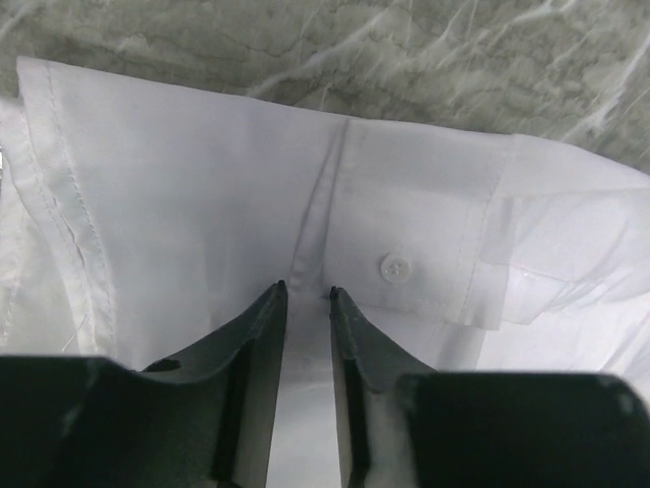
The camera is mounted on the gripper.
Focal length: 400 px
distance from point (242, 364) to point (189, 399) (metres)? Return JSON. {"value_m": 0.032}
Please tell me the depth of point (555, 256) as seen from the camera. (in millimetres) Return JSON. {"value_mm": 195}
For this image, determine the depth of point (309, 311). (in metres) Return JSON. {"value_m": 0.165}
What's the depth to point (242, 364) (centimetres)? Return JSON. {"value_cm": 8.2}
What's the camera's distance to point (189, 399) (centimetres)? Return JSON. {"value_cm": 5.1}
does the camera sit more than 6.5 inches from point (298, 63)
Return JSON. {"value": false}
